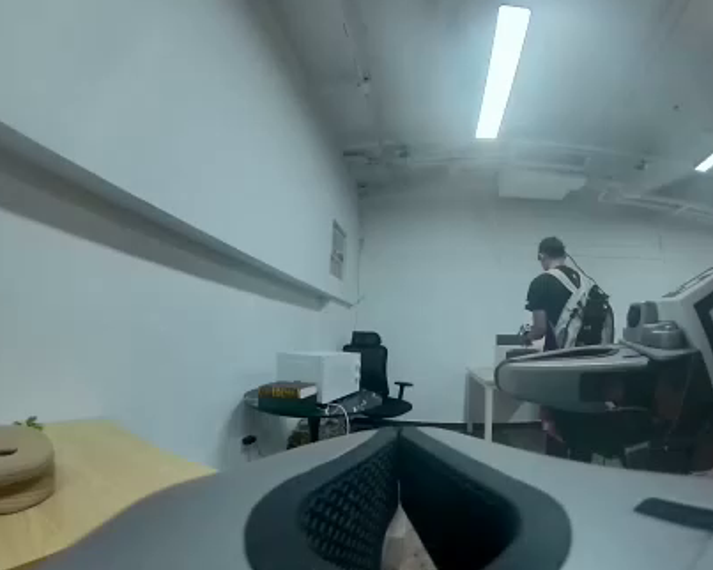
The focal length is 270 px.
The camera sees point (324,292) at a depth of 243.5 centimetres.
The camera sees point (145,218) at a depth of 96.4 centimetres.
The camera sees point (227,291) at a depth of 145.5 centimetres.
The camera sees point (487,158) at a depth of 276.2 centimetres.
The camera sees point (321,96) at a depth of 225.4 centimetres.
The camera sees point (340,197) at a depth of 291.0 centimetres.
